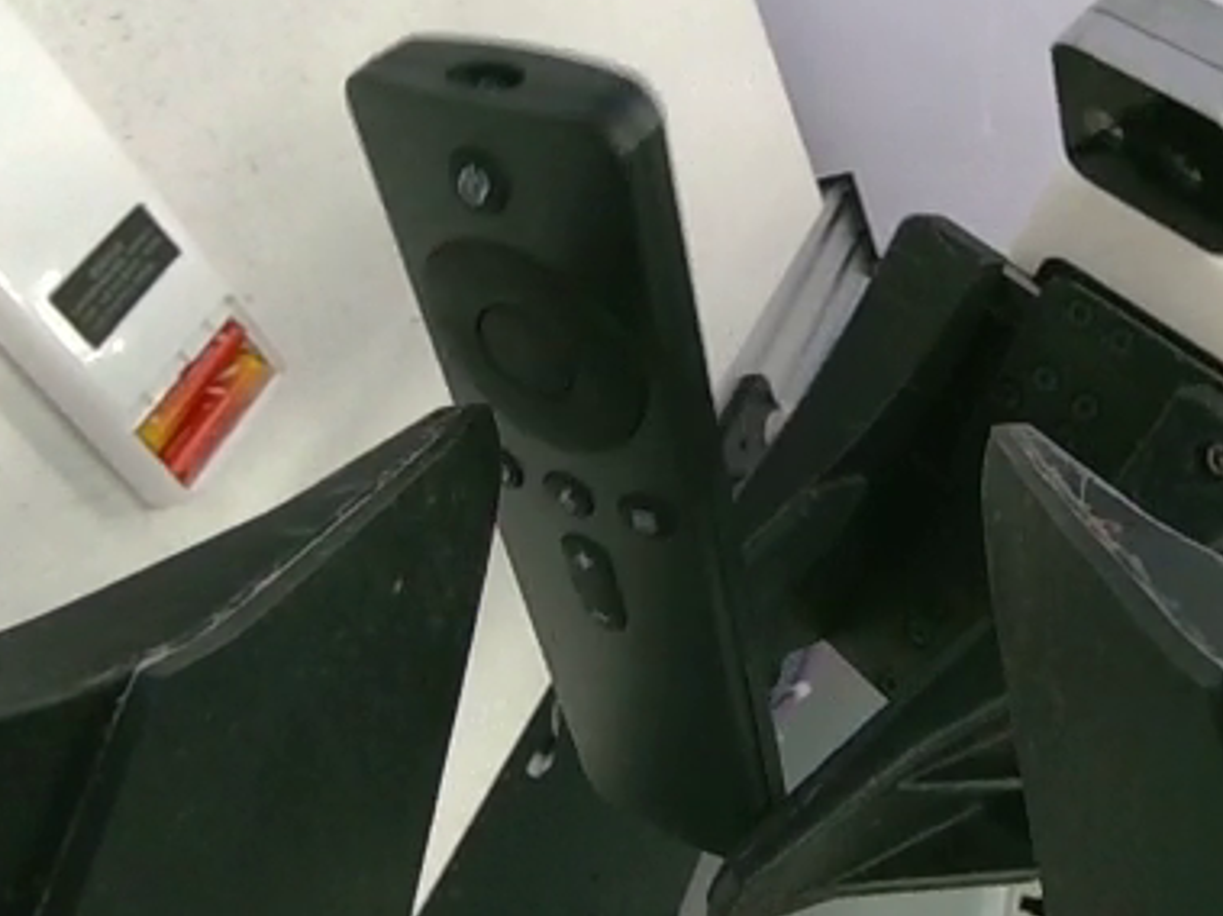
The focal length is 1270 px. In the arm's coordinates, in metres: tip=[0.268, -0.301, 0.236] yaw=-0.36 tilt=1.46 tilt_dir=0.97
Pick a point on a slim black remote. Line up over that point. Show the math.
Slim black remote: pixel (514, 156)
Going straight down, the gripper lands at: (656, 454)
Gap right in the picture ≈ -0.036 m
Gap up in the picture ≈ 0.022 m
Picture right, in the arm's axes = (cos(yaw), sin(yaw)) = (cos(-0.36), sin(-0.36)) = (0.936, -0.352)
Picture up, in the arm's axes = (-sin(yaw), cos(yaw)) = (0.352, 0.936)
Move = gap right × picture right + gap up × picture up = -0.036 × (0.936, -0.352) + 0.022 × (0.352, 0.936) = (-0.026, 0.033) m
Goal = tip + move = (0.268, -0.301) + (-0.026, 0.033) = (0.242, -0.268) m
Length of the move = √((-0.026)² + 0.033²) = 0.042 m
Already lined up (within 0.02 m)? 0.042 ≥ 0.02, so no
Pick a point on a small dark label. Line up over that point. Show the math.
Small dark label: pixel (133, 253)
Going straight down, the gripper lands at: (656, 454)
Gap right in the picture ≈ 0.058 m, ignoring height (the point only appears left of the landing spot because of the viewpoint)
Gap up in the picture ≈ 0.091 m
Picture right, in the arm's axes = (cos(yaw), sin(yaw)) = (cos(-0.36), sin(-0.36)) = (0.936, -0.352)
Picture up, in the arm's axes = (-sin(yaw), cos(yaw)) = (0.352, 0.936)
Move = gap right × picture right + gap up × picture up = 0.058 × (0.936, -0.352) + 0.091 × (0.352, 0.936) = (0.086, 0.065) m
Goal = tip + move = (0.268, -0.301) + (0.086, 0.065) = (0.354, -0.236) m
Length of the move = √(0.086² + 0.065²) = 0.108 m
Already lined up (within 0.02 m)? 0.108 ≥ 0.02, so no
